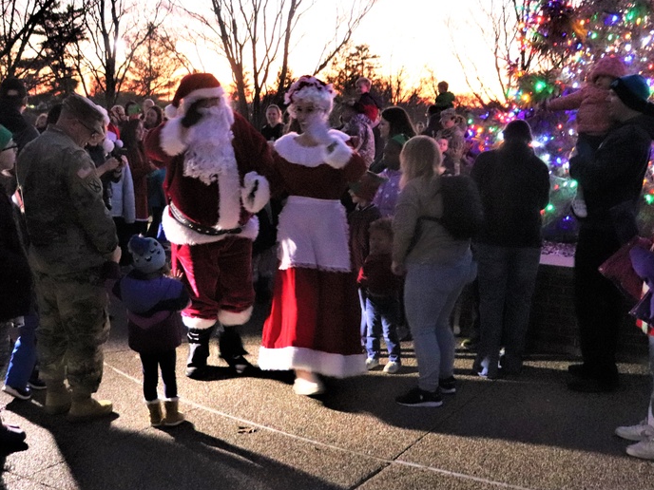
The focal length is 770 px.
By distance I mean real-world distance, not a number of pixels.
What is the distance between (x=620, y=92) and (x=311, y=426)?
2.94 metres

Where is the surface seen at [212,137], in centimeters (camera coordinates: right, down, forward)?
(-81, -77, 541)

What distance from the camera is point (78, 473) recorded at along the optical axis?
12.7ft

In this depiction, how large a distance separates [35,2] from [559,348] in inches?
392

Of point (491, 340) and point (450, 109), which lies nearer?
point (491, 340)

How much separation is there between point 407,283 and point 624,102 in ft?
6.08

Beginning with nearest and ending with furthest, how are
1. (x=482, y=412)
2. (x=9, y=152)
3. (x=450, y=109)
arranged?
(x=9, y=152) < (x=482, y=412) < (x=450, y=109)

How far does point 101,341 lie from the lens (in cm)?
453

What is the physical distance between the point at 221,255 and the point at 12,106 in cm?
278

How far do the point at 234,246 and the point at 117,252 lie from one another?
1.30 m

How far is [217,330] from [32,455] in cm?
311

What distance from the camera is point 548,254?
8.15 meters

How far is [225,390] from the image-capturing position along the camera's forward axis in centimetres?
537

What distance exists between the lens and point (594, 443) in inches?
175

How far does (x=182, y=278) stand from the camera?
18.8 ft

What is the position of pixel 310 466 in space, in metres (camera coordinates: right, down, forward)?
(-0.09, 1.16, 4.04)

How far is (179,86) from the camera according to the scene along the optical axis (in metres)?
5.48

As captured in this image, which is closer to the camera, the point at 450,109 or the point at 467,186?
the point at 467,186

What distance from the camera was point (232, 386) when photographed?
5.46 meters

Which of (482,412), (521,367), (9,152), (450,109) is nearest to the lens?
(9,152)

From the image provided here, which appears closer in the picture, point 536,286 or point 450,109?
point 536,286

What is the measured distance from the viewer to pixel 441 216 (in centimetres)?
489

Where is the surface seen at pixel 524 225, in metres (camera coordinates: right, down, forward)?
(1.42, -0.14, 5.60)
